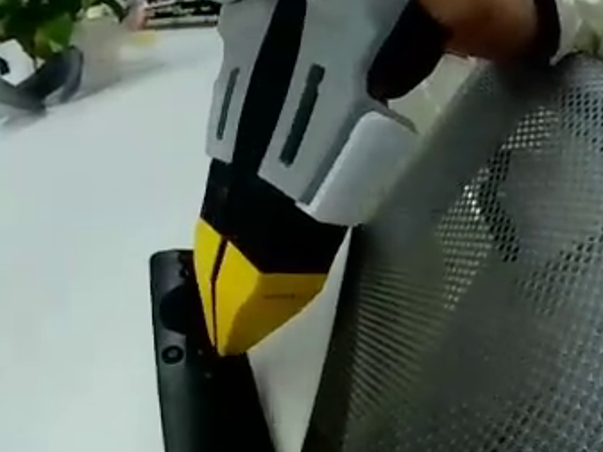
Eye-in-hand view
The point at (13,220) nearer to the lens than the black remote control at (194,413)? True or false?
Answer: False.
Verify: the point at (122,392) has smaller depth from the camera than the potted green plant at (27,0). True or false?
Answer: True.
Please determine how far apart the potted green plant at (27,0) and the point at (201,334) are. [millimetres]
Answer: About 628mm.
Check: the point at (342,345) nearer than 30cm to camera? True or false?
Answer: True.
